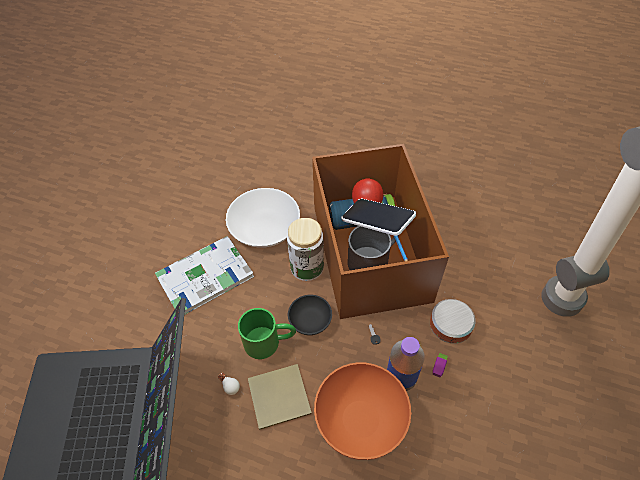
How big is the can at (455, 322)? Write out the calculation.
Real size ~ 8.2 cm
Edges: (432, 311), (471, 330)
Apparent size = sqrt((471 - 432)**2 + (330 - 311)**2) = 43 px
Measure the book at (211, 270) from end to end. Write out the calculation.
Real size ~ 17.6 cm
Edges: (167, 295), (240, 255)
Apparent size = sqrt((240 - 167)**2 + (295 - 255)**2) = 83 px
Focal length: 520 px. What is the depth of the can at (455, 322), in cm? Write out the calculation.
Distance from the camera = focal length * real size / apparent size = 520 * 8.2 / 43 = 99.2 cm
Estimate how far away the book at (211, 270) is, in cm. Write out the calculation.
Distance from the camera = focal length * real size / apparent size = 520 * 17.6 / 83 = 110.3 cm
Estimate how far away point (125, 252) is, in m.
1.174
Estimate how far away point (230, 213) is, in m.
1.183
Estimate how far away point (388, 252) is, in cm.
106.8
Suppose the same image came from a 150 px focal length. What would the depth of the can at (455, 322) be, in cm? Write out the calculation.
Distance from the camera = focal length * real size / apparent size = 150 * 8.2 / 43 = 28.6 cm
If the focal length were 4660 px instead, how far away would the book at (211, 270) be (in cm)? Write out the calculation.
Distance from the camera = focal length * real size / apparent size = 4660 * 17.6 / 83 = 988.1 cm
